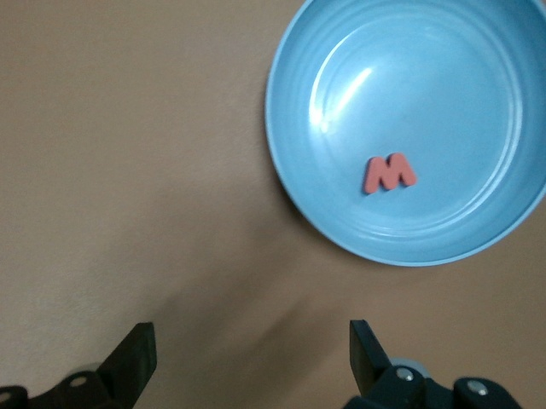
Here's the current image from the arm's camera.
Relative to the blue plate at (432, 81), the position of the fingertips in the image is lower.
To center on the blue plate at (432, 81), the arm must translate right.
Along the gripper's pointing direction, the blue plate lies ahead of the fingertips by 0.077 m.
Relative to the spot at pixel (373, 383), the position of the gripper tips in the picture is higher.
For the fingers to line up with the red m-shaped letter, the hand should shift 0.088 m right.
